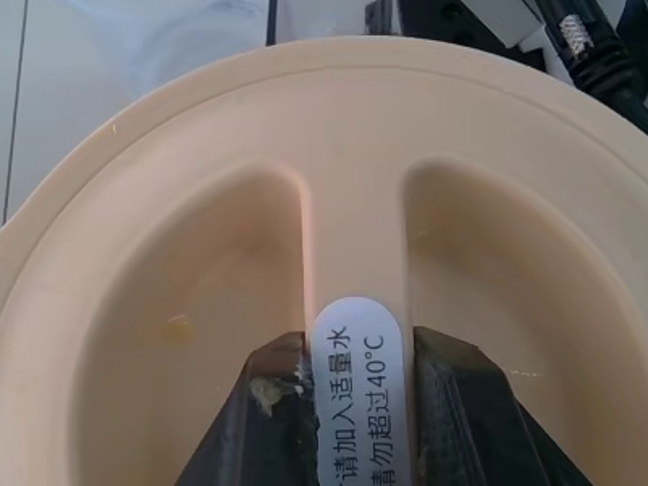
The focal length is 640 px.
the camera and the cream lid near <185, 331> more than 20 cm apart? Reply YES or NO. NO
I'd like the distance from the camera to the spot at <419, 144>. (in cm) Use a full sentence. Seen from the camera, the spot at <419, 144> lies at a depth of 11.0 cm.
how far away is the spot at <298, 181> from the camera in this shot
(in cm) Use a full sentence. The spot at <298, 181> sits 10.7 cm from the camera.
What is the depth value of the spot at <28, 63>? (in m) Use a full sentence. The distance between the lens and the spot at <28, 63> is 0.358 m.
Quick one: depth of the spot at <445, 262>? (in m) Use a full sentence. From the lens, the spot at <445, 262> is about 0.118 m away.
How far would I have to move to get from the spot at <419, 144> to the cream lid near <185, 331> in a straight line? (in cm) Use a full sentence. Taking depth into account, the spot at <419, 144> and the cream lid near <185, 331> are 5.3 cm apart.
